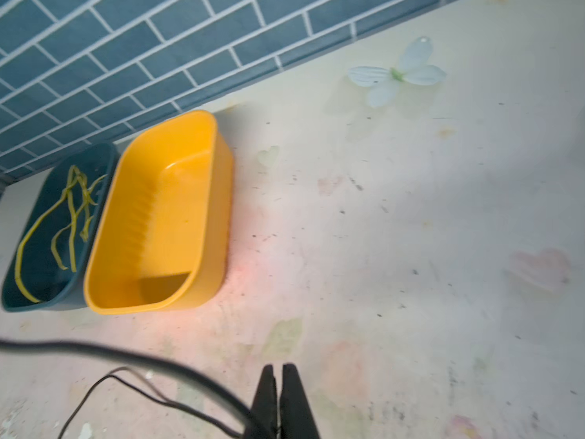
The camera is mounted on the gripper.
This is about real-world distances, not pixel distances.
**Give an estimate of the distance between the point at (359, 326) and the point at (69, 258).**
46 cm

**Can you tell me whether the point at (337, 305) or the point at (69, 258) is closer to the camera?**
the point at (337, 305)

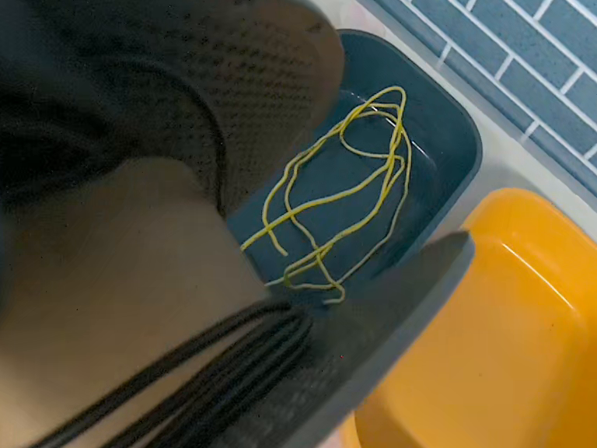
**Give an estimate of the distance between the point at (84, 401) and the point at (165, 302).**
2 cm

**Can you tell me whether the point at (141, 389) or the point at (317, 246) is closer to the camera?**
the point at (141, 389)

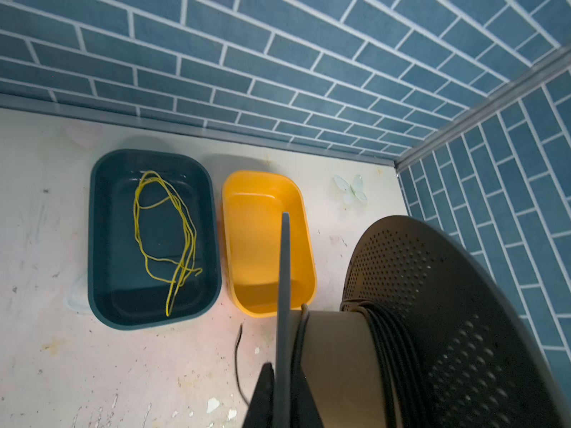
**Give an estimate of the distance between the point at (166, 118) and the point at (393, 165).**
69 cm

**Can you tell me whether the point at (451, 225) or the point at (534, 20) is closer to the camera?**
the point at (534, 20)

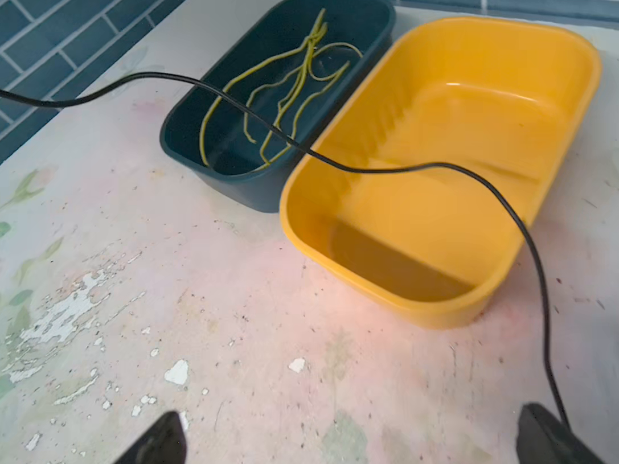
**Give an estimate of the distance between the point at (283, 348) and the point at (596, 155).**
28 cm

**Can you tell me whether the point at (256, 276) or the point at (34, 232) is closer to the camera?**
the point at (256, 276)

